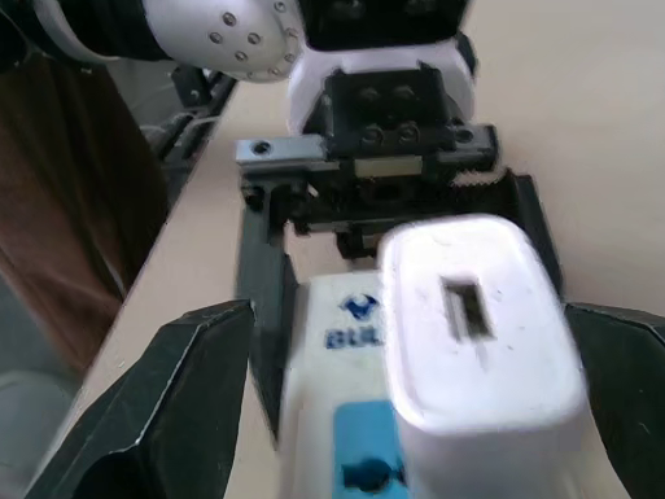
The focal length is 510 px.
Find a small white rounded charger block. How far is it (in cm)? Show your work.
Location: (486, 384)
Edges: (391, 400), (579, 364)
Apparent span = √((579 - 391)² + (400 - 364)²) = 191 px
Actual span ≈ 2.7 cm
Depth = focal length · actual span / apparent span = 510 · 2.7 / 191 = 7.2 cm
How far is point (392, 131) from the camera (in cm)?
14.3
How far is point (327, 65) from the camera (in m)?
0.16
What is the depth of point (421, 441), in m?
0.07
